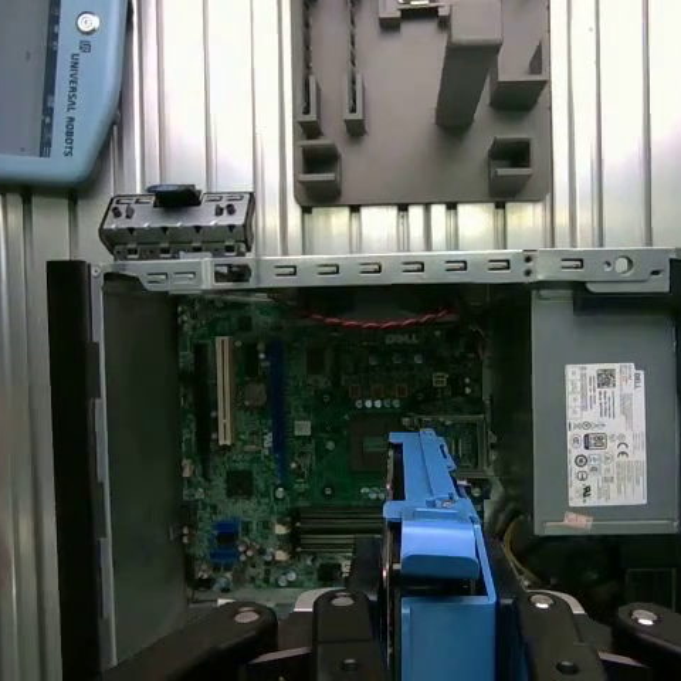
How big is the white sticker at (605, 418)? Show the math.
Real size ≈ 7.7 cm
Edge pixels: (604, 363), (607, 505)
Size in pixels = sqrt((607 - 604)^2 + (505 - 363)^2) = 142 px
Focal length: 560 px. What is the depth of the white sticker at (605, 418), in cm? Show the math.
Distance from the camera = focal length * real size / size in pixels = 560 * 7.7 / 142 = 30.4 cm
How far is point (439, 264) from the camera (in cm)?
28.8
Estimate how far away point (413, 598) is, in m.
0.120
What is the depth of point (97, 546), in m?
0.301
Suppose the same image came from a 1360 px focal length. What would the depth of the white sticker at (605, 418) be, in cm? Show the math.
Distance from the camera = focal length * real size / size in pixels = 1360 * 7.7 / 142 = 73.7 cm
